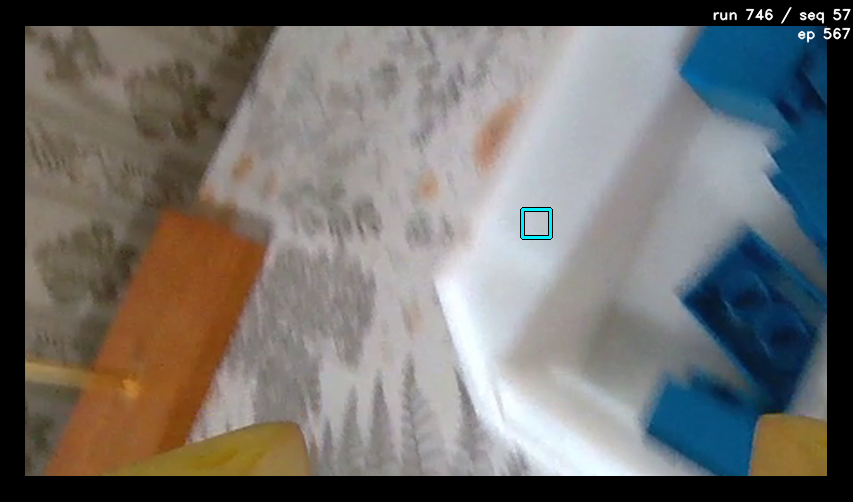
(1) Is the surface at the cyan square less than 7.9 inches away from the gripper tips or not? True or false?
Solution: True.
